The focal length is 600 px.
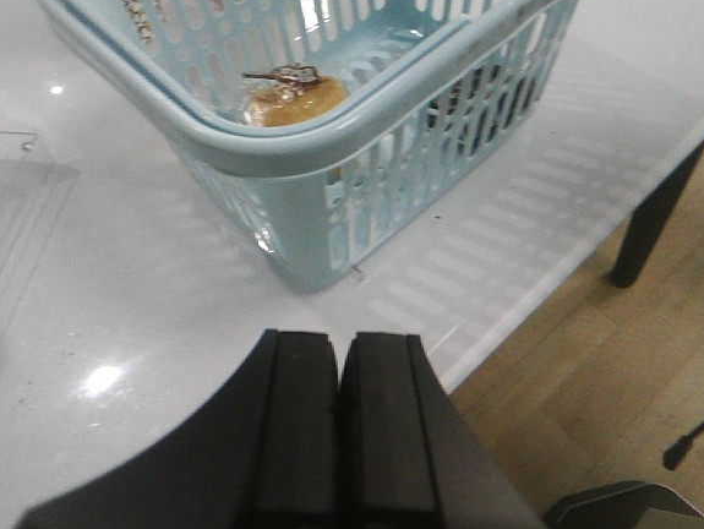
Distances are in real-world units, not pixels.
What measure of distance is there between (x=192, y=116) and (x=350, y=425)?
0.205 meters

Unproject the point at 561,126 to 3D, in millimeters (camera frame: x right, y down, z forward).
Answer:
(170, -112, 488)

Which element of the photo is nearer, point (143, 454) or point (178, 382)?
point (143, 454)

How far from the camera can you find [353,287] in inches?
16.66

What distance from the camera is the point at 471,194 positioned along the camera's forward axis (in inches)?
18.02

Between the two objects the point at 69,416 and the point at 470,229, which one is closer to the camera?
the point at 69,416

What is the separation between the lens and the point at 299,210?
1.053ft

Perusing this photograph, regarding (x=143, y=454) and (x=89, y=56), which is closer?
(x=143, y=454)

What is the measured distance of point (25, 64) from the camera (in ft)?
1.864

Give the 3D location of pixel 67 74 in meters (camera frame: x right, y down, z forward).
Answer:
(-0.267, -0.179, 0.557)

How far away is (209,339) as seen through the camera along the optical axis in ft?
1.346

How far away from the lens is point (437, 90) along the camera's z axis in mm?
277

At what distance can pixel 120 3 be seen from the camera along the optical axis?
0.367 metres

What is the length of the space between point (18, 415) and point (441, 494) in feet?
1.293

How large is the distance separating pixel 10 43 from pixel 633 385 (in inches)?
45.78

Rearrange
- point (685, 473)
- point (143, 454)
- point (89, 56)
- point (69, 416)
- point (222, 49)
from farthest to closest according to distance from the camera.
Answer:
point (685, 473) → point (222, 49) → point (69, 416) → point (89, 56) → point (143, 454)

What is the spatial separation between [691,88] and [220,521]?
55.4 centimetres

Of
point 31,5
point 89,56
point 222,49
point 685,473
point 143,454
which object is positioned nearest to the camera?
point 143,454

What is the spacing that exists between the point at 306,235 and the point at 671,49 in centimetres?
39.2

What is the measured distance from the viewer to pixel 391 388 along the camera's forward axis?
96mm

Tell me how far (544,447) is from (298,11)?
0.948 metres

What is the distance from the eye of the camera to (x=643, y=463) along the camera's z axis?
1117 mm

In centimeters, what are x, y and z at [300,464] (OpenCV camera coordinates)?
(-0.7, 2.6, 8.0)
